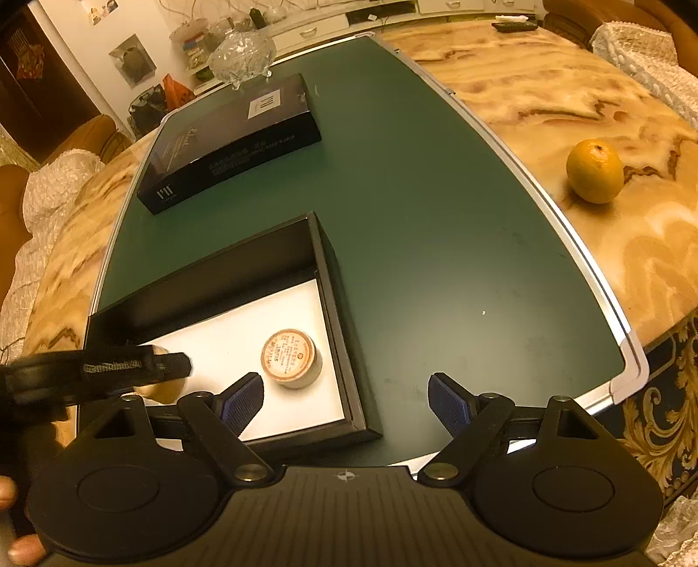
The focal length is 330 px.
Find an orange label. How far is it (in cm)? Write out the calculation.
Pixel: (291, 357)
Edges: (269, 373), (305, 336)
Size in the image = sqrt((305 - 269)**2 + (373 - 336)**2) = 52 px
Physical size ~ 3.6 cm
Distance = focal length * physical size / size in the image = 330 * 3.6 / 52 = 22.8 cm
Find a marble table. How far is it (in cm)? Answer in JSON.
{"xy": [567, 87], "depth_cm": 35.9}
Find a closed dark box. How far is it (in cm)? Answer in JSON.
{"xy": [230, 144], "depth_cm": 35.9}
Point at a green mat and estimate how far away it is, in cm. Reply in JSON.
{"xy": [436, 244], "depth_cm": 26.6}
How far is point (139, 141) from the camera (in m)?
0.684
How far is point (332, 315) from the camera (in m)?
0.191
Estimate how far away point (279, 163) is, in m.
0.382
